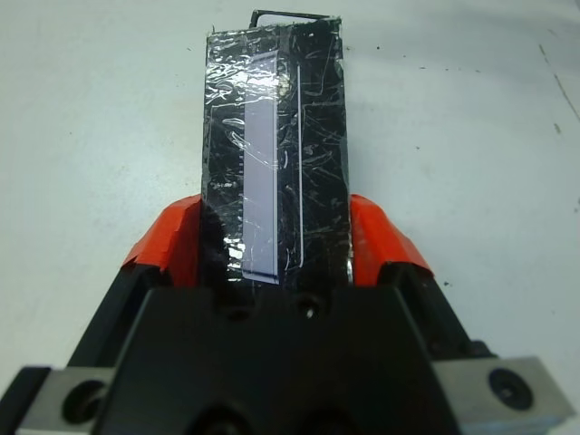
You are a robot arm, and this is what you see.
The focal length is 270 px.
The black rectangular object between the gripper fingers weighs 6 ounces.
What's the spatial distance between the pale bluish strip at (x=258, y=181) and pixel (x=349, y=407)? 8.5 centimetres or so.
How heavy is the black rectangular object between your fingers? 6 ounces
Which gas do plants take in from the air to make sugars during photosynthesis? Plants take in carbon dioxide.
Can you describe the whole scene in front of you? Your black gripper, with orange-red finger pads, reaches in from the bottom of the view and has a glossy black rectangular object between its fingers. The object has a pale lengthwise stripe and a thin light line beside it. Behind it is a plain off-white surface with some scuffs and dark specks.
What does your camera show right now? A black rectangular object with a shiny, scuffed surface and a pale stripe sits between your red-tipped gripper fingers, over a whitish surface.
